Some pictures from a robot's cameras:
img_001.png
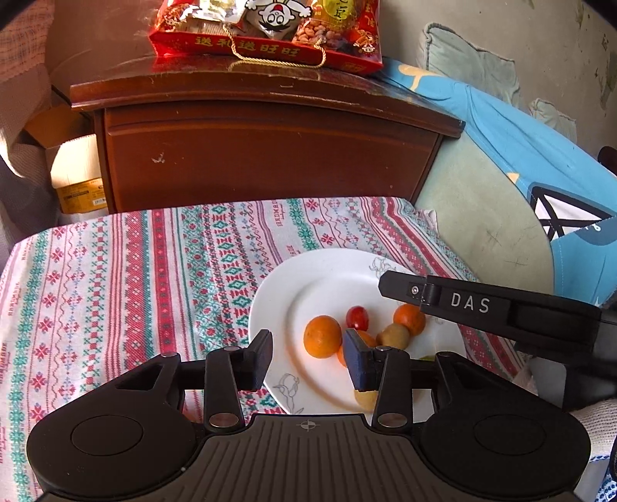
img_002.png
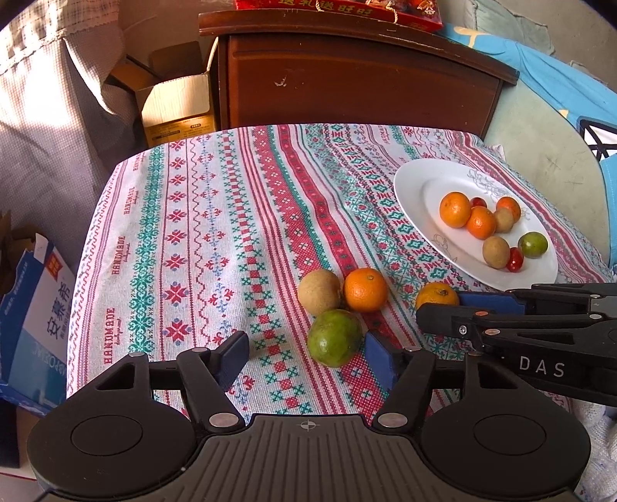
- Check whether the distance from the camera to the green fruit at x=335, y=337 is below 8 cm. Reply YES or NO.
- NO.
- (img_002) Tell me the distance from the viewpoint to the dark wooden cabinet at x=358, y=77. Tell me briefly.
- Maybe 31.1 cm.
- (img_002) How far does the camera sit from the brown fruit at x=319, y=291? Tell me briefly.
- 16.9 cm, roughly.
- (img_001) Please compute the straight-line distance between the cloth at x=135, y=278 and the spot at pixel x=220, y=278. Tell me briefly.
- About 8.5 cm, straight-line.
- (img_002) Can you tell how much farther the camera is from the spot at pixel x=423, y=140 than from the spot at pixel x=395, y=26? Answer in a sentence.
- It's 12.8 cm farther away.
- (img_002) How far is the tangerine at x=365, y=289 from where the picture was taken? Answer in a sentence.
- I'd say 17.3 cm.
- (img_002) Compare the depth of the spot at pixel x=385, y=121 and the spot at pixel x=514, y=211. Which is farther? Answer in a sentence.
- The spot at pixel x=385, y=121 is the more distant one.
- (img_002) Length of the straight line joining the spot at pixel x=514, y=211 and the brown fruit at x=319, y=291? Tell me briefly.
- Straight line: 24.1 cm.
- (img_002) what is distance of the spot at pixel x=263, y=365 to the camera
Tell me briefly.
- Looks like 15.8 cm.
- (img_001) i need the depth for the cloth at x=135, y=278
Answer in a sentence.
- Its depth is about 23.7 cm.
